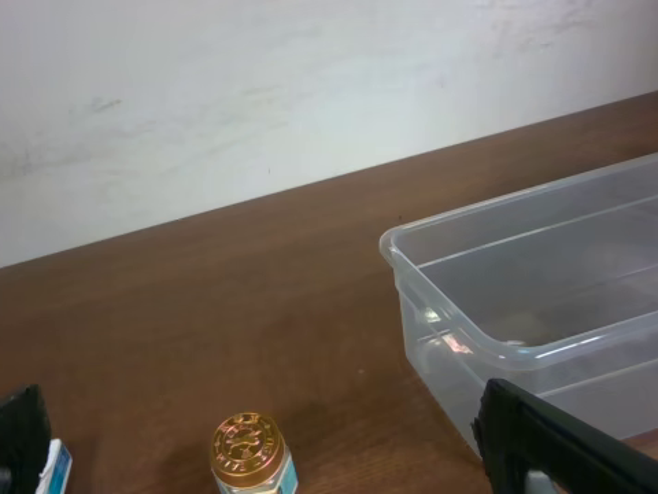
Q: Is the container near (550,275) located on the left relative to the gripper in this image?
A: no
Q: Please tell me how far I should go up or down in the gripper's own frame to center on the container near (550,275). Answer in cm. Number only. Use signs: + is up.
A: -9.5
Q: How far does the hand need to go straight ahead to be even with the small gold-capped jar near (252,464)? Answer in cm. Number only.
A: 7.7
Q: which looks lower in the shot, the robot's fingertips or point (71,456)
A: point (71,456)
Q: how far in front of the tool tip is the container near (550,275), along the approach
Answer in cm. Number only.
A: 22.5
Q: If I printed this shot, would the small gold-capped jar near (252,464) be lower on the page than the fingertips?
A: yes
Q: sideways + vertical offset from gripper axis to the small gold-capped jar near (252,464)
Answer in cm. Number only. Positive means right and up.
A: [-0.7, -11.8]
